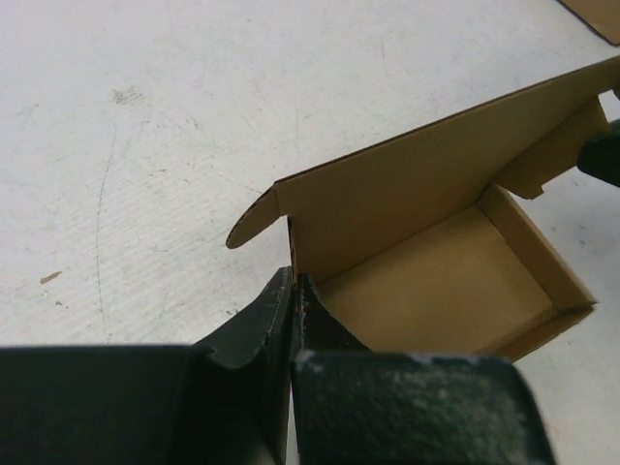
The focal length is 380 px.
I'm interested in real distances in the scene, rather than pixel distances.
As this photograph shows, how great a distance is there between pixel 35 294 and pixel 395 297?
0.673 feet

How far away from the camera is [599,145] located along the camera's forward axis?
0.14 meters

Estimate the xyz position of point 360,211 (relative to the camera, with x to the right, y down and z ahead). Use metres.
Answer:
(0.020, -0.010, 0.145)

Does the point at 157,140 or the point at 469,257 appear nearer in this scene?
the point at 469,257

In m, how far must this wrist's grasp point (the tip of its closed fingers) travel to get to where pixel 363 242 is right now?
0.05

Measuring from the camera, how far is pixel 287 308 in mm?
104

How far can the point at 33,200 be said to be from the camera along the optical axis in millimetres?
234

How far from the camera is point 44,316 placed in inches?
8.31

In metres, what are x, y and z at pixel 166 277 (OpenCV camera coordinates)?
(-0.082, 0.023, 0.219)

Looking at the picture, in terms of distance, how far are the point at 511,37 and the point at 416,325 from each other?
0.23m

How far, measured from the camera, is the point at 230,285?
21.8 cm

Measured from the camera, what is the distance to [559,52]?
0.28 meters

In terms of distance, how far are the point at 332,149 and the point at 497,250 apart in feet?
0.39

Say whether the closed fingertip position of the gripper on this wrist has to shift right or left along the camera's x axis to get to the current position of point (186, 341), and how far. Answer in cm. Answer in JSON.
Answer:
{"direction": "left", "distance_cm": 6.2}

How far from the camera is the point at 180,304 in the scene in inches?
8.44

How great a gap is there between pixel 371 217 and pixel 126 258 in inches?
5.88

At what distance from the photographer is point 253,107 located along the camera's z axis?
0.26m

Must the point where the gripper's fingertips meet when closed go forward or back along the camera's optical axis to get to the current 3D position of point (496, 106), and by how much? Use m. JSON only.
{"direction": "back", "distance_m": 0.032}

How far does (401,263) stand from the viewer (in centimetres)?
22.2

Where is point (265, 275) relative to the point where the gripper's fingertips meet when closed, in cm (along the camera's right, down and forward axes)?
(-1.9, 0.5, 7.1)

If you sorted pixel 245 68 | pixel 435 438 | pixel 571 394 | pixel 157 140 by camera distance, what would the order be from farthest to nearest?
pixel 245 68, pixel 157 140, pixel 571 394, pixel 435 438

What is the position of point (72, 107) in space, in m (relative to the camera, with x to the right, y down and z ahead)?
(-0.161, -0.089, 0.257)

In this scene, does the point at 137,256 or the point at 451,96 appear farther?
the point at 451,96

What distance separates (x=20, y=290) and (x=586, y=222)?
34.0 cm

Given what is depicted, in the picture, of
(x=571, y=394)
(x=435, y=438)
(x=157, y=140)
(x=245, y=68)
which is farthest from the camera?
(x=245, y=68)

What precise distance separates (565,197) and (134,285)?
0.27 metres

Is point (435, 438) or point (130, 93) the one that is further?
point (130, 93)
